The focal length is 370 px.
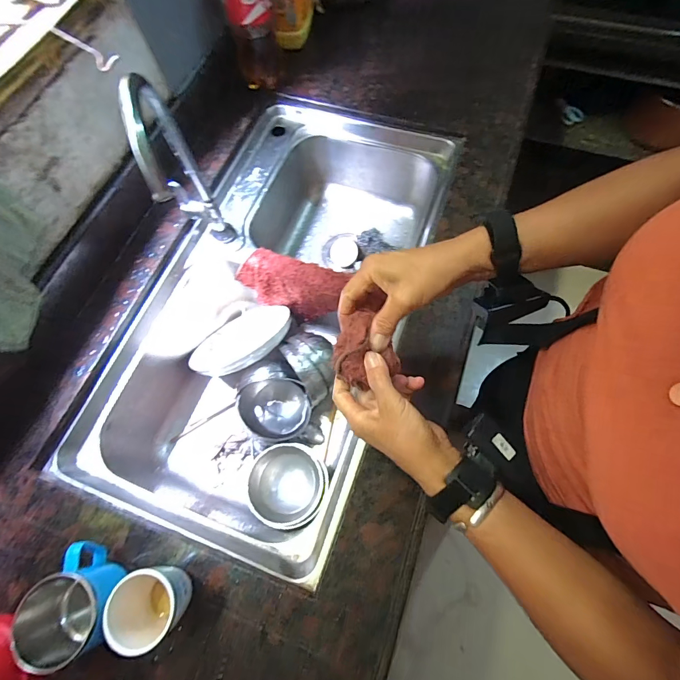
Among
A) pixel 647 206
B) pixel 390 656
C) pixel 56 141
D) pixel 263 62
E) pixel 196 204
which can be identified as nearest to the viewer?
pixel 647 206

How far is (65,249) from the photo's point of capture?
0.543 meters

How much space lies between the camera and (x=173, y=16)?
620 mm

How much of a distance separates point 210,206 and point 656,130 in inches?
50.43

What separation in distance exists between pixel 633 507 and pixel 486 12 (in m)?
1.242

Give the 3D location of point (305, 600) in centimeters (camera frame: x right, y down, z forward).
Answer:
(-4.0, 30.4, 43.2)

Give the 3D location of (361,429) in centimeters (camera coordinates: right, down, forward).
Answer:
(2.2, 9.2, 38.0)

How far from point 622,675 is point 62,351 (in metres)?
0.749

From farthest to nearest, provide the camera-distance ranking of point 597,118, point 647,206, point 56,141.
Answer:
1. point 597,118
2. point 56,141
3. point 647,206

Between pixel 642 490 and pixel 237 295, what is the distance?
0.735 meters

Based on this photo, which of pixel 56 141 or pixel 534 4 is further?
pixel 534 4

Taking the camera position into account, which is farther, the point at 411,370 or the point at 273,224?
the point at 273,224

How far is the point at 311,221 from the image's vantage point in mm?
876

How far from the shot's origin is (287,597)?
1.424 ft

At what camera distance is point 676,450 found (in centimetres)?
18.8

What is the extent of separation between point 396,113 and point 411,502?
2.283ft

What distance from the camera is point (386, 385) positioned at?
1.199ft

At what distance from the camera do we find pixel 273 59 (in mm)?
737

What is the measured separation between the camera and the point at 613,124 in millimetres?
1094

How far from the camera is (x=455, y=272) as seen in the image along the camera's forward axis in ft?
1.152

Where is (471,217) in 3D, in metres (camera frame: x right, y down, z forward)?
(0.223, -0.207, 0.628)

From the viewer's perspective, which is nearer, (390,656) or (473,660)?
(390,656)

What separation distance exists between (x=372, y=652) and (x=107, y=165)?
742mm
